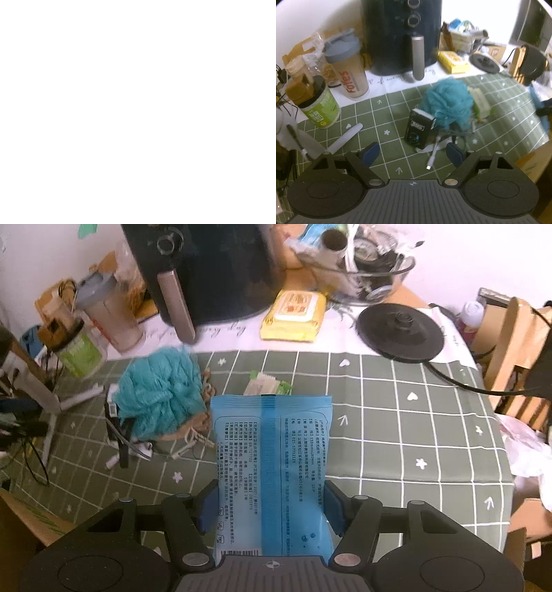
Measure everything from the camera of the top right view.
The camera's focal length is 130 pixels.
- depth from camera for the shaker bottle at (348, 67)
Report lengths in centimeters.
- Approx. 25.9 centimeters.
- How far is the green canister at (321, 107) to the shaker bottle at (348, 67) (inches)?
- Approx. 4.5 inches.
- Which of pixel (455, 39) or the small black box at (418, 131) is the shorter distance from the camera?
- The small black box at (418, 131).
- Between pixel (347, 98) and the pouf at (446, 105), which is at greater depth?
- Pixel (347, 98).
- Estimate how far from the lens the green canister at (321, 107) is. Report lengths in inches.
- Approx. 9.9 inches.
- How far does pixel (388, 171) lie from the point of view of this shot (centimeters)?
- Approx. 25.2 centimeters.
